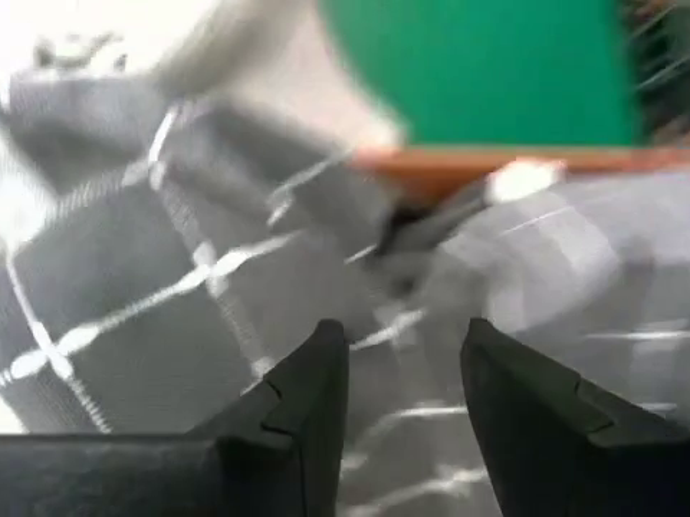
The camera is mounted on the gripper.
(1) which is deeper the surface at [314, 68] or the surface at [314, 346]
Solution: surface at [314, 68]
(2) Determine the distance from the surface at [519, 50] to the surface at [118, 292]. In mm, please. Number only.
Solution: 316
(3) distance camera the surface at [293, 22]
In mm, please. Number only.
Solution: 298
(4) Need to know the nearer one: the surface at [521, 65] or the surface at [118, 292].
Solution: surface at [118, 292]
(5) Camera-wise, the surface at [483, 348] or the surface at [519, 50], which is closer?
Solution: surface at [483, 348]
(6) In three-dimensional space, how far apart are the surface at [293, 22] and the surface at [314, 68] (mm)? Number only.
Solution: 35
(7) The surface at [521, 65] from the surface at [483, 348], distance (mm)? Number only.
Solution: 305
